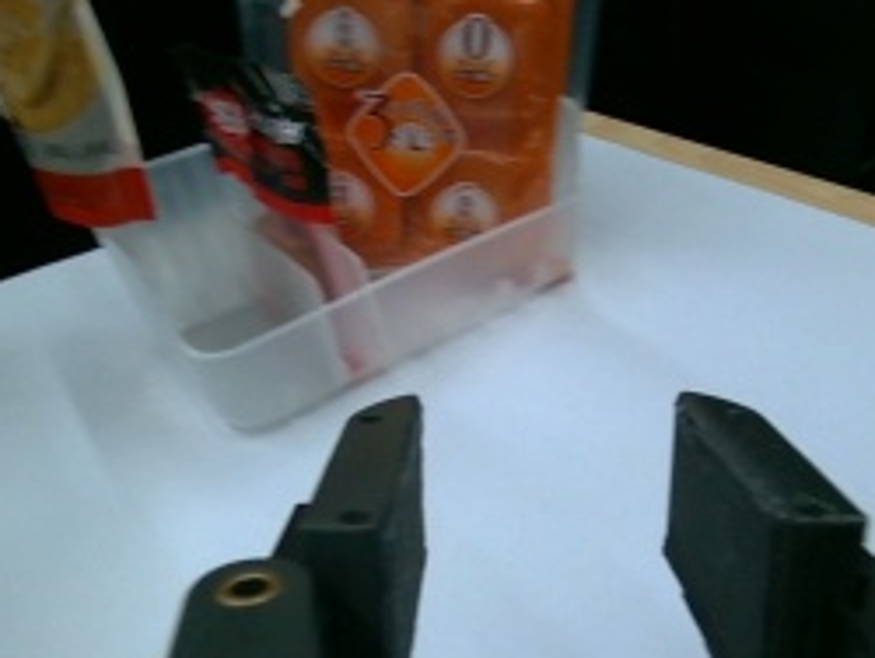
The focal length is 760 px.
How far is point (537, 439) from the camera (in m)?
0.33
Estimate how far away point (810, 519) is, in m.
0.07
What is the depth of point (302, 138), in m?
0.32
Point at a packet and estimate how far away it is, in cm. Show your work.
Pixel: (26, 26)
Endpoints: (8, 118), (115, 64)
Size in pixels = √((115 − 8)² + (118 − 64)²) = 120 px
True size ≈ 4.4 cm
Depth = focal length × true size ÷ size in pixels = 760 × 4.4 ÷ 120 = 27.9 cm
